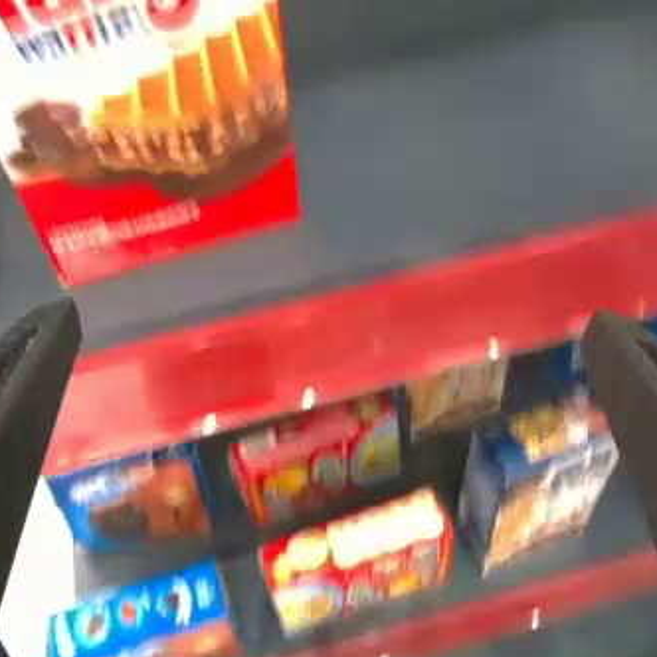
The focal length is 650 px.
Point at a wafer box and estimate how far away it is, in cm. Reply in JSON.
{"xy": [149, 119], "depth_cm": 24.3}
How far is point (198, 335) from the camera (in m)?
0.249
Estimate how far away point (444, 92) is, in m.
0.347
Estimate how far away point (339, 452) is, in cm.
59.2
